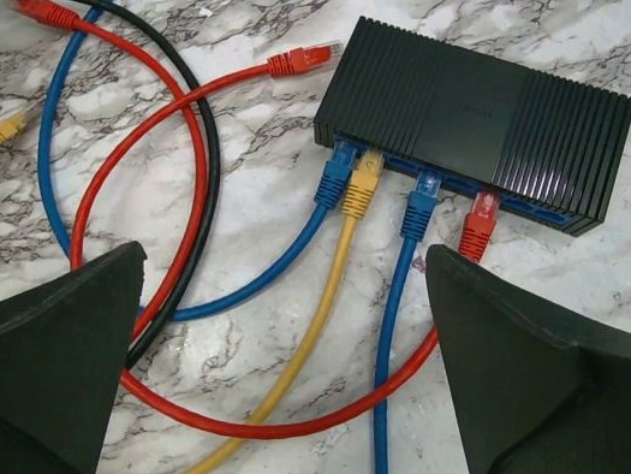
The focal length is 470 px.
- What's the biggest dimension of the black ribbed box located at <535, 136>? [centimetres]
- 13.7 cm
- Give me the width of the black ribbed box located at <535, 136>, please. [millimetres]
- 68 mm
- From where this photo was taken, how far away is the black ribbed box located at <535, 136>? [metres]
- 0.220 m
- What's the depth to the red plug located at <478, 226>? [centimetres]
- 22.0 cm
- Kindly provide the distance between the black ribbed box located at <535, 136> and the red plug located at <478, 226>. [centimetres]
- 5.0 cm
